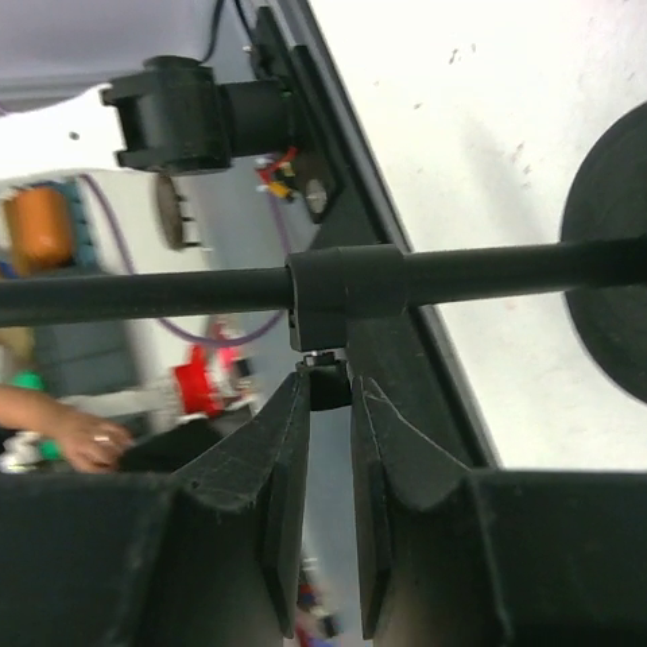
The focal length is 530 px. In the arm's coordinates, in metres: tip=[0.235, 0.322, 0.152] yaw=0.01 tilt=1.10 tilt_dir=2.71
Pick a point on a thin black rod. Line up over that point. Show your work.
Thin black rod: at (461, 275)
Spot straight below the gripper: (330, 388)
Error right in the picture ≈ 0.004 m
Error up in the picture ≈ 0.028 m
Picture right, in the arm's axes = (cos(yaw), sin(yaw)) = (cos(0.01), sin(0.01)) = (1.000, 0.010)
Picture up, in the arm's axes = (-sin(yaw), cos(yaw)) = (-0.010, 1.000)
Move = error right · picture right + error up · picture up = 0.004 · (1.000, 0.010) + 0.028 · (-0.010, 1.000) = (0.004, 0.028) m
New position = tip + move = (0.235, 0.322) + (0.004, 0.028) = (0.239, 0.350) m
Distance to move = √(0.004² + 0.028²) = 0.028 m
Lined up before moving (within 0.02 m)? 0.028 ≥ 0.02, so no
